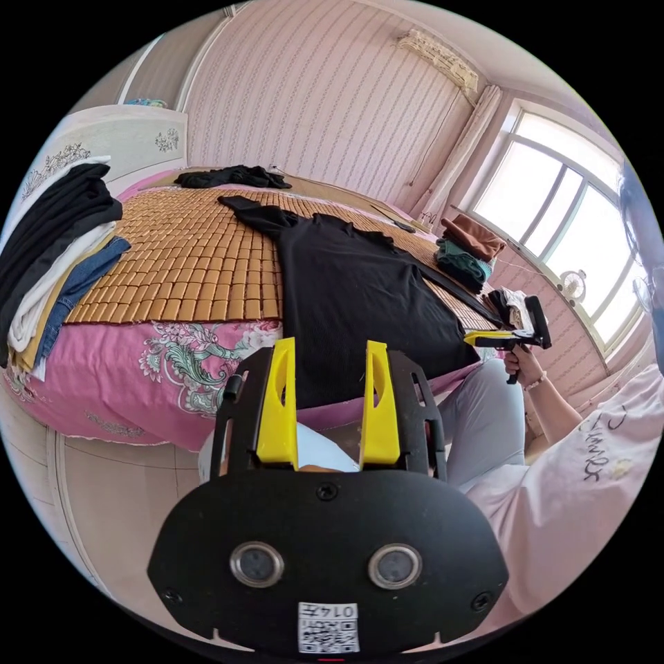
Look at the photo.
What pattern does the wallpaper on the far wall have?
It has vertical stripes.

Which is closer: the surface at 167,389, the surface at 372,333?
The surface at 167,389.

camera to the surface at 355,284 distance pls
40.1 centimeters.

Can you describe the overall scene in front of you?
I'm in a bedroom, facing a bed with a black long-sleeved garment laid out on it and stacks of folded clothes at its sides. A person beside the bed is holding another gripper with yellow jaws. Bright windows are on the right.

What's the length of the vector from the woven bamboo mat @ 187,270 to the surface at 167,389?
21.3 centimeters.

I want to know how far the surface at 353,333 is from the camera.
30.8 centimeters.

